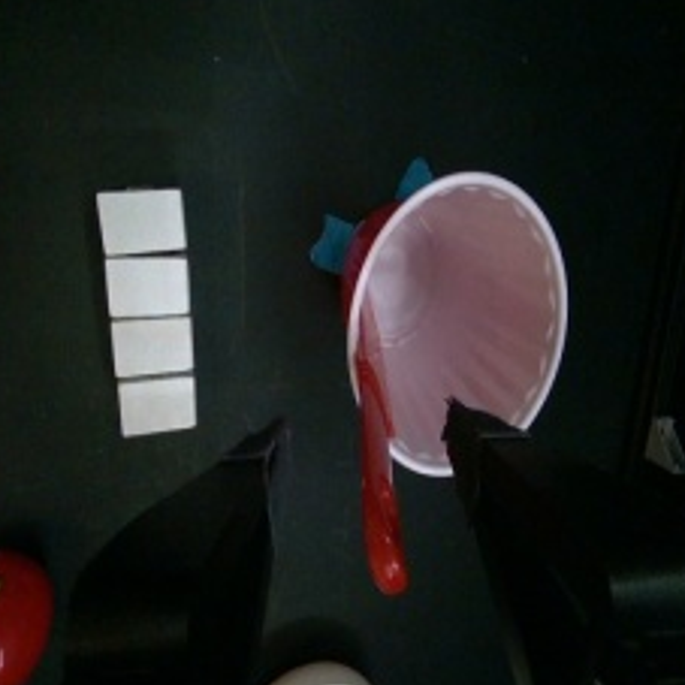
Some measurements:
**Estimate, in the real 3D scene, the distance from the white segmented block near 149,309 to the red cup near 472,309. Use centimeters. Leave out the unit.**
17.9

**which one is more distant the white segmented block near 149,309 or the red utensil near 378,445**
white segmented block

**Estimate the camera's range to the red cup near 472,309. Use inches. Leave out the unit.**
11.1

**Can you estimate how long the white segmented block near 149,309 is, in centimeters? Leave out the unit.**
3.6

